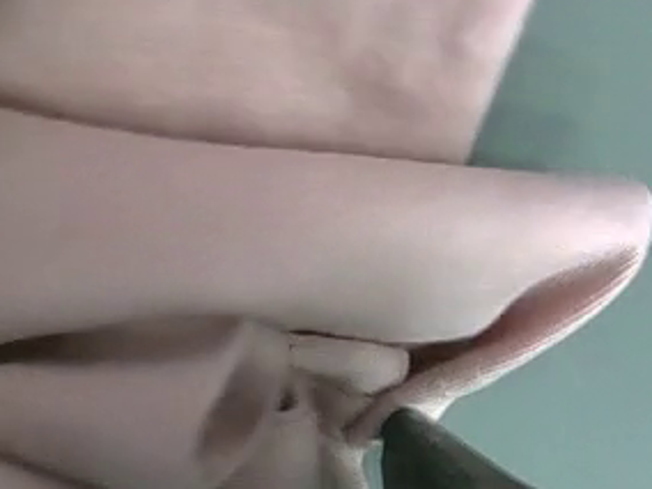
the pink t-shirt at (125, 223) depth:
11 centimeters
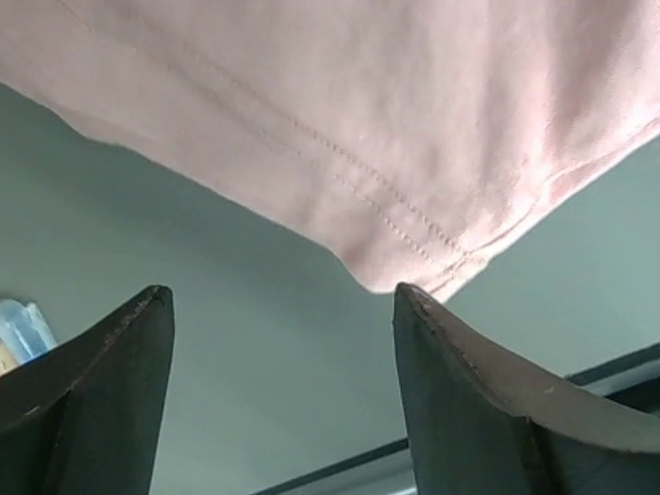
the pink shirt at (366, 28) depth:
13 centimeters
